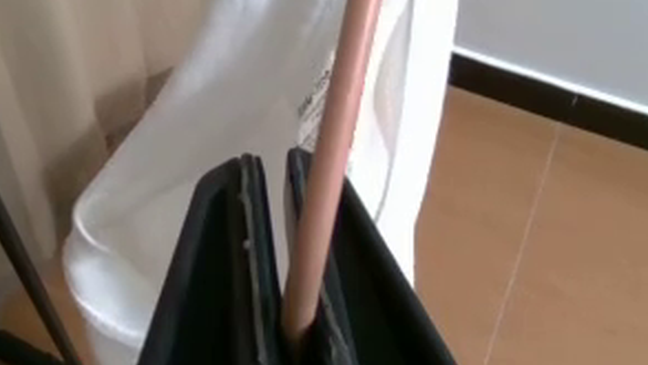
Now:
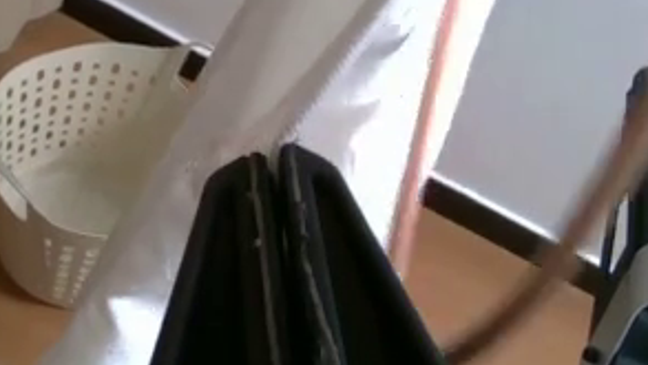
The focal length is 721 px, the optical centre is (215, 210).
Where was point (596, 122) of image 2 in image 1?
out of view
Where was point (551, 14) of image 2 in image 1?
out of view
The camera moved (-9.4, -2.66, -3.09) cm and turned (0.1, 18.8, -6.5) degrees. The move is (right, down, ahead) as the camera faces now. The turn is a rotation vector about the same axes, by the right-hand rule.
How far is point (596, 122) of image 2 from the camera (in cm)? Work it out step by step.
Match in image 1: out of view, so can't triangulate
Depth by eye ≈ 143.3 cm
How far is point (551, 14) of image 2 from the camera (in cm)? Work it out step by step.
Match in image 1: out of view, so can't triangulate
Depth by eye ≈ 131.1 cm
